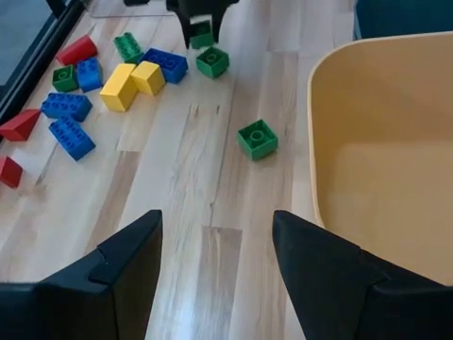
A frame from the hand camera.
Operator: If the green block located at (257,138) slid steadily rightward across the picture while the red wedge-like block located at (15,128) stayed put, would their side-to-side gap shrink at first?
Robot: No.
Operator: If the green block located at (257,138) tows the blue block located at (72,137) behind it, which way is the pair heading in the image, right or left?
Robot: Right.
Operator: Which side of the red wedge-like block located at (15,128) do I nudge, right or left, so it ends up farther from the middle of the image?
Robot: Right.
